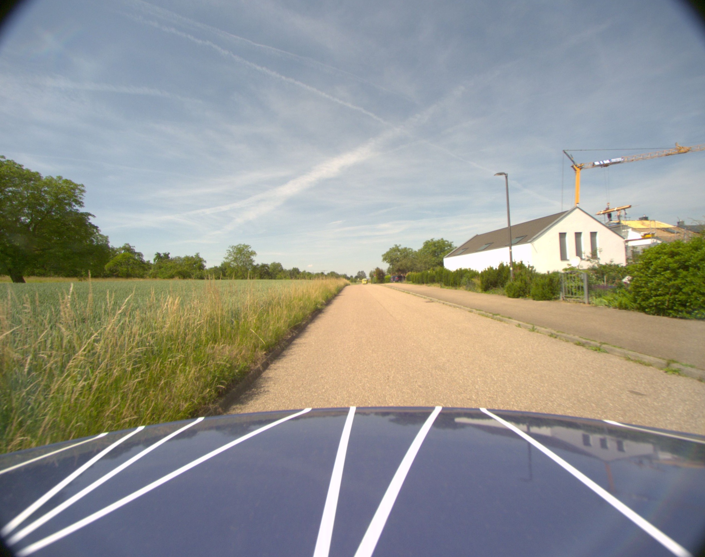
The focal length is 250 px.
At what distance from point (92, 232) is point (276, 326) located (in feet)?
155

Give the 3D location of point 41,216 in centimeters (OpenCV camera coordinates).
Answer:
(-3569, -707, 2930)

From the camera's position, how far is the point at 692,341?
4.86 meters

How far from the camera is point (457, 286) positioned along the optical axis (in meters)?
20.3

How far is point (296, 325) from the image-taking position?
7164 mm

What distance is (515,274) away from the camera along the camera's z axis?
12.3 metres

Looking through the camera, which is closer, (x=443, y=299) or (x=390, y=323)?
(x=390, y=323)

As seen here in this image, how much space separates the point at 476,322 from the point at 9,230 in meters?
47.2

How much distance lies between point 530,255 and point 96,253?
51.1 meters

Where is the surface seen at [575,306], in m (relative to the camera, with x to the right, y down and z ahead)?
(8.36, 1.05, 9.43)

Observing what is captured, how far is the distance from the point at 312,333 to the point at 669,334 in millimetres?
8405

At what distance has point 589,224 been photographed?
70.0 feet

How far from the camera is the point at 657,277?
20.6 ft

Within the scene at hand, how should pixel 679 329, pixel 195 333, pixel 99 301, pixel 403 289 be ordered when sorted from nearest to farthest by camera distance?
pixel 195 333, pixel 679 329, pixel 99 301, pixel 403 289

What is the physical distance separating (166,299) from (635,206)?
4631cm

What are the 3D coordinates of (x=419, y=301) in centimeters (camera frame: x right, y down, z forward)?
(413, 141, 1563)

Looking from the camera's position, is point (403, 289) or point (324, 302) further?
point (403, 289)

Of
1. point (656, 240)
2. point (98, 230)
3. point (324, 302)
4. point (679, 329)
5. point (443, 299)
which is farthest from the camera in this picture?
point (98, 230)

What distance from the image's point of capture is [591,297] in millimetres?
10167

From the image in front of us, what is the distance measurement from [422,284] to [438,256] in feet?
77.6

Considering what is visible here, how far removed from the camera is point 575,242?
2099cm

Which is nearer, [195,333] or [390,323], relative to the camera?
[195,333]

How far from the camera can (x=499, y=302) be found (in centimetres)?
1168
